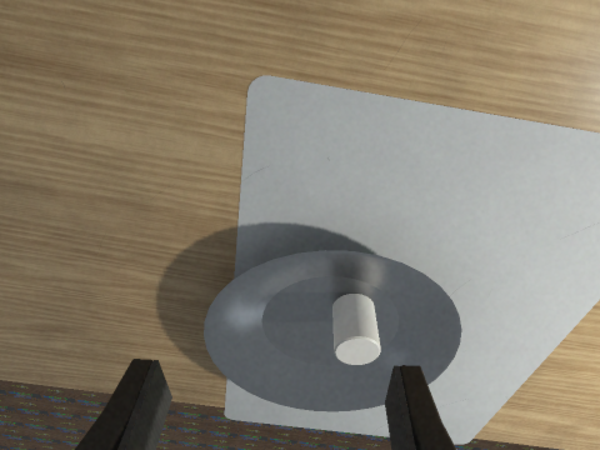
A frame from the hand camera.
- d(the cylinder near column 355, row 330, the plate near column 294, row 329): 0.071 m
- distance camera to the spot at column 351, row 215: 0.245 m
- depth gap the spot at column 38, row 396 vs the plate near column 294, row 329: 1.800 m
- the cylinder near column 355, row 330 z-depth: 0.253 m
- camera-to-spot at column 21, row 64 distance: 0.197 m
